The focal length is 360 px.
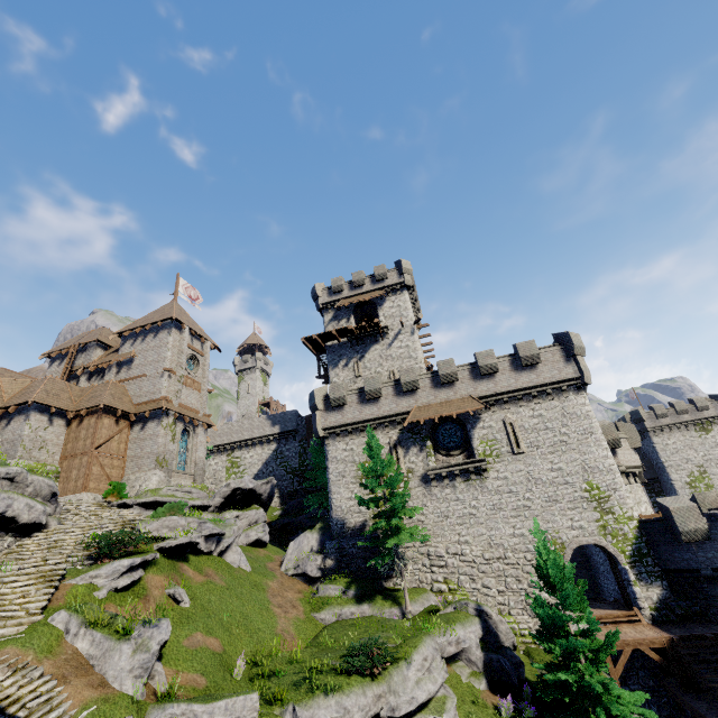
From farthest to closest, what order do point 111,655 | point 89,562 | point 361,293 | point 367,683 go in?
1. point 361,293
2. point 89,562
3. point 367,683
4. point 111,655

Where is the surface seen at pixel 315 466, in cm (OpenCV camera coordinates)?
(-436, 1082, 3625)

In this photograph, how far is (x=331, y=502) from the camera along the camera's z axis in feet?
88.7

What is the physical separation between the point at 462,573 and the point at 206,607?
14831mm

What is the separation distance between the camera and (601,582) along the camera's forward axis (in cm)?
2580

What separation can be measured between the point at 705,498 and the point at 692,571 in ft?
22.8

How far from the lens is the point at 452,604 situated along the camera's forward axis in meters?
19.2

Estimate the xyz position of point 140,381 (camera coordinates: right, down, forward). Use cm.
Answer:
(-1977, 208, 3253)

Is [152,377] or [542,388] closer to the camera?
[542,388]

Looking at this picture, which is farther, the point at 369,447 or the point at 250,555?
the point at 250,555

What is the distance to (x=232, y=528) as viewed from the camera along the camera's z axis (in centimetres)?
2322

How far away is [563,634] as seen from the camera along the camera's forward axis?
47.2ft

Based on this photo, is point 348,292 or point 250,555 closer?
point 250,555

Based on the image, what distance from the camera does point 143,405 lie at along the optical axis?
103 feet

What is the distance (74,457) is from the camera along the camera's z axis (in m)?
27.0

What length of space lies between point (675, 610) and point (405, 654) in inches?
633

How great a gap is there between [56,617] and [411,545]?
18.6 m

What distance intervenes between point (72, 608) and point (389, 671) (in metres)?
11.7

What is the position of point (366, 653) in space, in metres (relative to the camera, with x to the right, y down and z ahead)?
(0.29, 11.76, 14.34)

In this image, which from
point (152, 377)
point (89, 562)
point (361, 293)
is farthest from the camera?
point (361, 293)

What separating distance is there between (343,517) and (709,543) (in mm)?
21272

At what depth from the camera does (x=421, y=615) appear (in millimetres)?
20000

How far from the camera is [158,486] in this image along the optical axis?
27.6 meters
